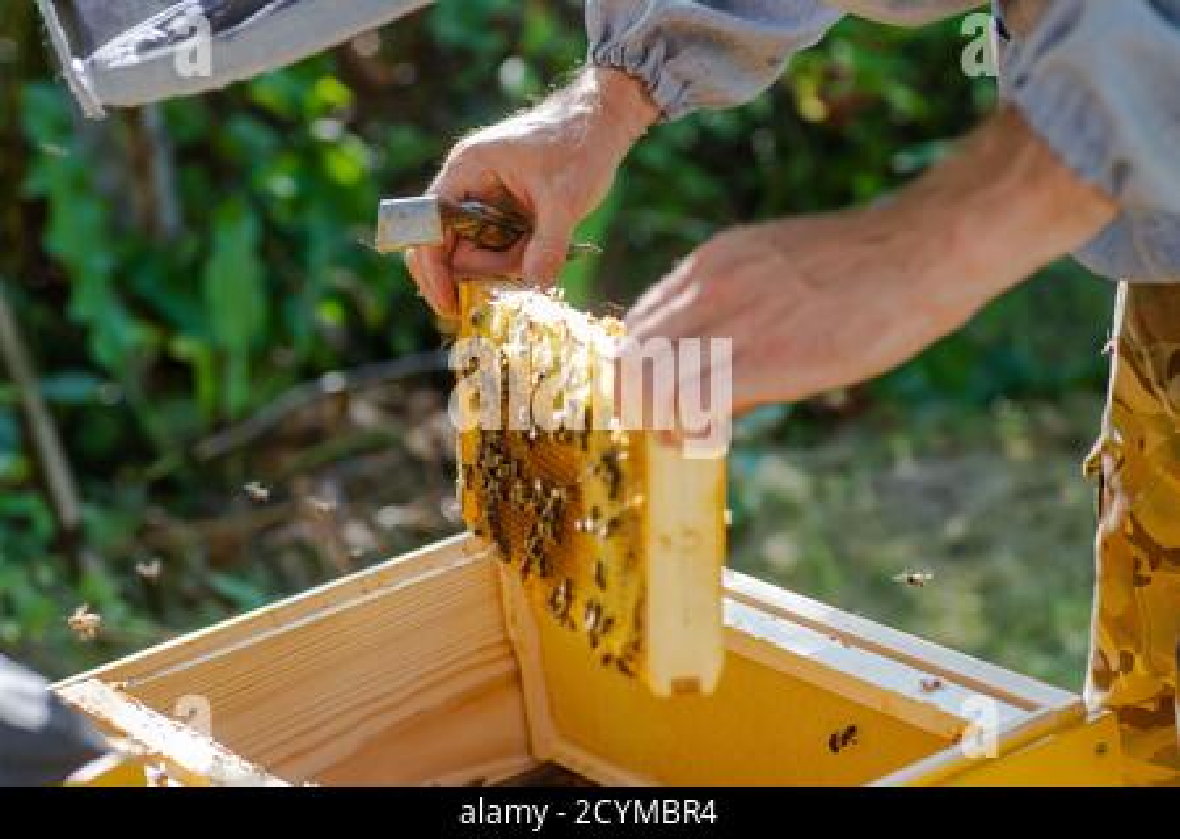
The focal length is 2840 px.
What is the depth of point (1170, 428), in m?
1.334
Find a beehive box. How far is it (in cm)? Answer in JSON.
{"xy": [551, 701], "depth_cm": 152.0}
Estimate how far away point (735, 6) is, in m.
1.425
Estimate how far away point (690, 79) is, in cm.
142.5
